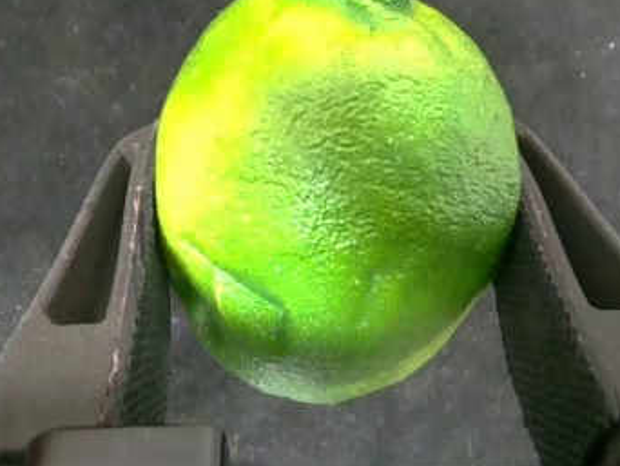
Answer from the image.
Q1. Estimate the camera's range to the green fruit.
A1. 7.3 centimeters

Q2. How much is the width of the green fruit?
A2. 5.5 centimeters

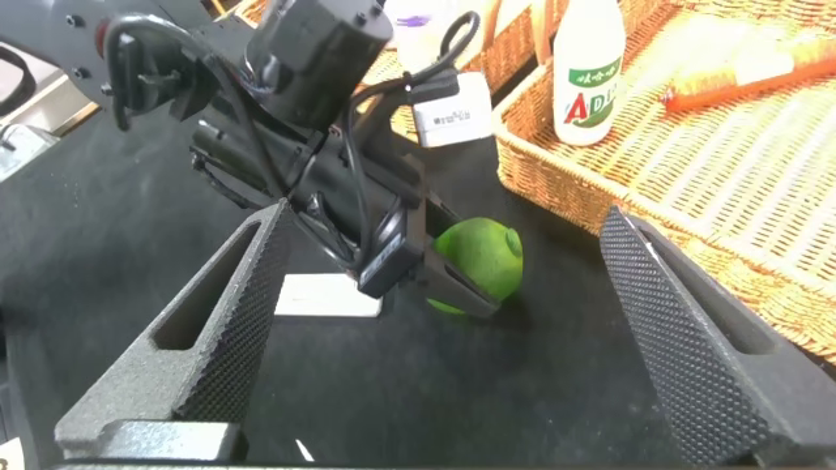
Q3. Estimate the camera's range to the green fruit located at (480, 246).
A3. 28.7 centimeters

